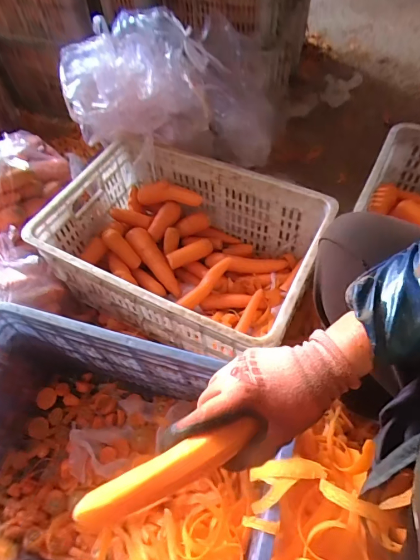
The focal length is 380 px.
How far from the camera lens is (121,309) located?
30.62 inches

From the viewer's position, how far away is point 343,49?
1.857 meters

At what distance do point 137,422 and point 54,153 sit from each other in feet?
2.096

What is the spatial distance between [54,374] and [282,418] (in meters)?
0.636

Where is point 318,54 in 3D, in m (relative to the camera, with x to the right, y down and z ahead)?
(0.513, -1.066, 1.777)

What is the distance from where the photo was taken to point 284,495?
1.470 ft

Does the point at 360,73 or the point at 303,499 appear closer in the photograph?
the point at 303,499

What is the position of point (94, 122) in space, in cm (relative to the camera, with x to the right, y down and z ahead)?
(-25.1, -34.3, 81.8)

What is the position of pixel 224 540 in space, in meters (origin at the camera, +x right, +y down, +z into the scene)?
(0.021, 0.382, 0.550)

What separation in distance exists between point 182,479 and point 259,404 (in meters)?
0.083

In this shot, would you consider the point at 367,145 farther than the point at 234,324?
Yes

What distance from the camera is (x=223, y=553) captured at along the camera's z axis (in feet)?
1.740

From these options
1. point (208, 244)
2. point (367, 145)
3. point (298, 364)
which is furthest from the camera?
point (367, 145)

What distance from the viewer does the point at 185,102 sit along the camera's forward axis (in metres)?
0.856

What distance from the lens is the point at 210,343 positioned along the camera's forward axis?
26.80 inches

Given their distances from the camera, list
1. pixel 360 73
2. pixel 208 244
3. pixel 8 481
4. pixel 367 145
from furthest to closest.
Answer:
1. pixel 360 73
2. pixel 367 145
3. pixel 208 244
4. pixel 8 481

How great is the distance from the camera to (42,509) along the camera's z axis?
68.8 cm

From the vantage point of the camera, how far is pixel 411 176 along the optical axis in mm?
959

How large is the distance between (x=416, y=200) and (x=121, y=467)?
0.919m

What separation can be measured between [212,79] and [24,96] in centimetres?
88.6

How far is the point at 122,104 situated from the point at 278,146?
0.596 m

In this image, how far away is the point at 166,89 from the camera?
0.811 m

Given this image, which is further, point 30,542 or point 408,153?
point 408,153
